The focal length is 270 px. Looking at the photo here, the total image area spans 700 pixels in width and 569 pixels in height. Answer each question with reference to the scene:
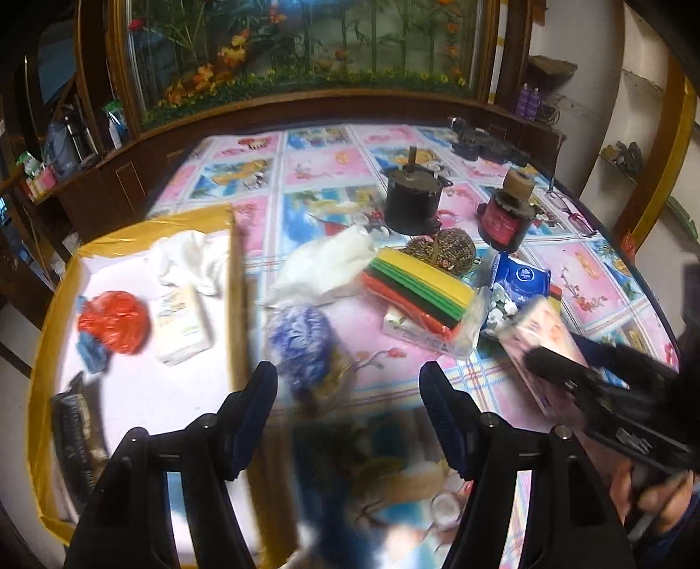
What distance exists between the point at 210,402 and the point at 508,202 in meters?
0.339

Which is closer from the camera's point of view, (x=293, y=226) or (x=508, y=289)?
(x=508, y=289)

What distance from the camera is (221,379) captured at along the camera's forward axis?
0.180 meters

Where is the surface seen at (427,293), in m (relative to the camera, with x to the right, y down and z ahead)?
(0.054, -0.001, 0.182)

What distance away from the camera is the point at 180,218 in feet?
0.807

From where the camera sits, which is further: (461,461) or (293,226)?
(293,226)

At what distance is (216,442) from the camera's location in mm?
66

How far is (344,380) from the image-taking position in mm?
170

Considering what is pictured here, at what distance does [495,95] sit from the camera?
1115mm

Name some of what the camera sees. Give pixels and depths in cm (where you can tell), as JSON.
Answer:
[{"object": "white cloth", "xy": [187, 258], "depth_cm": 22.3}, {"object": "wire scourer", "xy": [442, 251]}, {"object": "white bag", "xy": [327, 262], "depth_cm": 19.4}, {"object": "black packet", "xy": [74, 420]}, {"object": "red bag", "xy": [115, 321]}, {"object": "blue pack", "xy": [521, 278], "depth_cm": 19.6}]

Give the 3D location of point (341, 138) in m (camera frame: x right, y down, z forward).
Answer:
(-0.015, -0.321, 0.487)

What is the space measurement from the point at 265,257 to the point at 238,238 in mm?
36

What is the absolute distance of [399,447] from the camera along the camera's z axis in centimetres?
15.7

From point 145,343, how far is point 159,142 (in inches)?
51.61

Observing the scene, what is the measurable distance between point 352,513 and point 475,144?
0.593 m

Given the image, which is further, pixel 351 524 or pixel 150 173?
pixel 150 173

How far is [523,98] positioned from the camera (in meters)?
0.948

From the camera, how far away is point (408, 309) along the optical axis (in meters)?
0.180
